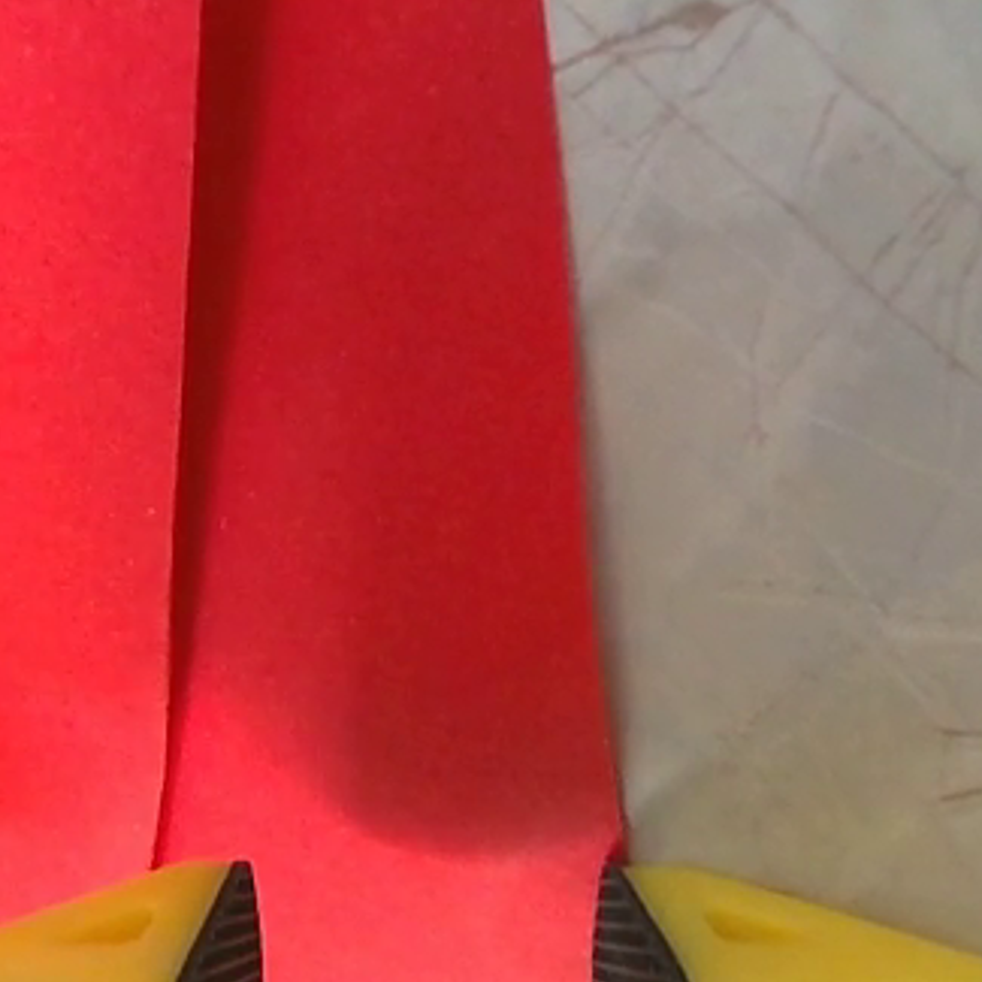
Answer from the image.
How far to go forward till I'm level with the paper at (158, 149)?
The forward distance from the fingertips along the gripper's pointing direction to the paper at (158, 149) is 0.016 meters.
In the gripper's own frame, where vertically is the paper at (158, 149) compared with the gripper's line of pointing?
In the wrist camera image, the vertical offset of the paper at (158, 149) from the gripper's pointing line is 0.056 meters up.
In which direction and by how much should the end effector translate sideways to align with the paper at (158, 149)?
Seen from the wrist camera, the paper at (158, 149) is offset from the fingertips by 0.019 meters left.
